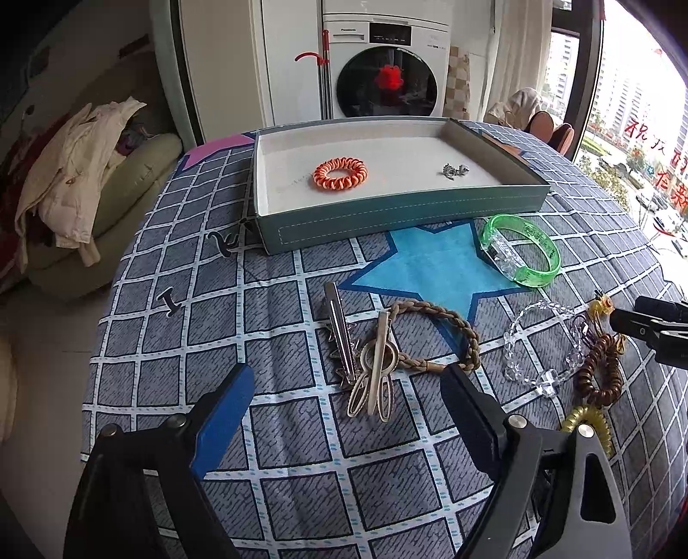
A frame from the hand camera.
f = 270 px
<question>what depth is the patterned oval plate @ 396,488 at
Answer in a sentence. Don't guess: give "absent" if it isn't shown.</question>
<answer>absent</answer>
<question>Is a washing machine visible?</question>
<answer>Yes.</answer>
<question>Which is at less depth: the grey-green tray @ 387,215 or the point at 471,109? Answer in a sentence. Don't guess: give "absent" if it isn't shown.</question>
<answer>The grey-green tray @ 387,215 is nearer.</answer>
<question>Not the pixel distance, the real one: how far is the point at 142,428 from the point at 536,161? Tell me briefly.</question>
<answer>Close to 23.6 in.</answer>
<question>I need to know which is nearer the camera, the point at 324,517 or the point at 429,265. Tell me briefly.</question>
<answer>The point at 324,517, I think.</answer>
